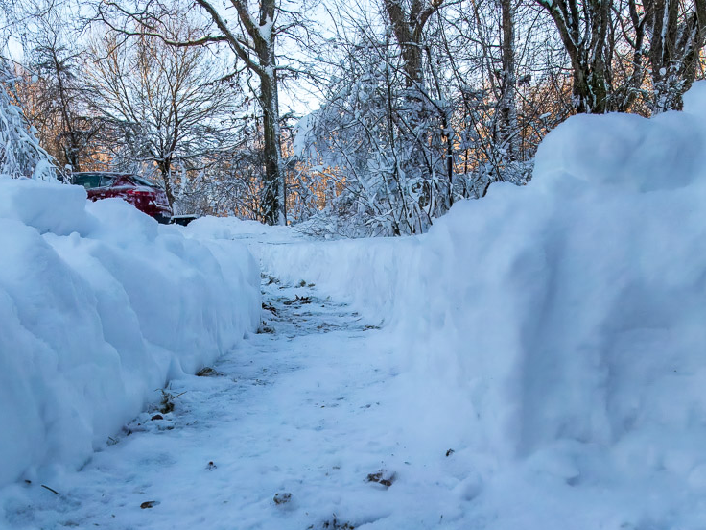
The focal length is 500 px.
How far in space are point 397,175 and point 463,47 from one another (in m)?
1.22

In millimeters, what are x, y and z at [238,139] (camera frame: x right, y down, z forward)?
(-3822, -4141, 16412)

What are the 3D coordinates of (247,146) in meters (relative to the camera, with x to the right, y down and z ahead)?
(-3.42, -3.79, 15.88)

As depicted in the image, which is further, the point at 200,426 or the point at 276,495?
the point at 200,426

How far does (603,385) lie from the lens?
1.44 metres

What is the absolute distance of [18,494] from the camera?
1.24m

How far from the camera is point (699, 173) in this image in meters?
1.58

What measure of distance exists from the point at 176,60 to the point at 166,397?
58.3 ft

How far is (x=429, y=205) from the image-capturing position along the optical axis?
4874 mm

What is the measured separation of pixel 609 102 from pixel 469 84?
106 cm

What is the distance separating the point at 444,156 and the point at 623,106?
1.44 m

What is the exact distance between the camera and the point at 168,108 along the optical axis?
1755 cm

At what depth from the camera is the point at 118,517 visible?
49.5 inches

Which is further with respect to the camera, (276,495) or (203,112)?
(203,112)

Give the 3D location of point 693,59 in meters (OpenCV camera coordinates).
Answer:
(2.54, -1.55, 4.09)

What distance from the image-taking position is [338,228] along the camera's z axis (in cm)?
712

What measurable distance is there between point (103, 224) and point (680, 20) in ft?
17.2

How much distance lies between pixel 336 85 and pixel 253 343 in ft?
9.88

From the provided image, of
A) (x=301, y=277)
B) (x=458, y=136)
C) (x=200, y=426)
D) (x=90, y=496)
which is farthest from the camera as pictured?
(x=301, y=277)

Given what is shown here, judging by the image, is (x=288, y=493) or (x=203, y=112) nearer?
(x=288, y=493)

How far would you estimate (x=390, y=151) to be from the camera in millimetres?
4930

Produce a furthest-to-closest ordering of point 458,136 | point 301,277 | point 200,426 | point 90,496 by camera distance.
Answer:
1. point 301,277
2. point 458,136
3. point 200,426
4. point 90,496

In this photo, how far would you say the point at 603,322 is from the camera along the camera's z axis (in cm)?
145
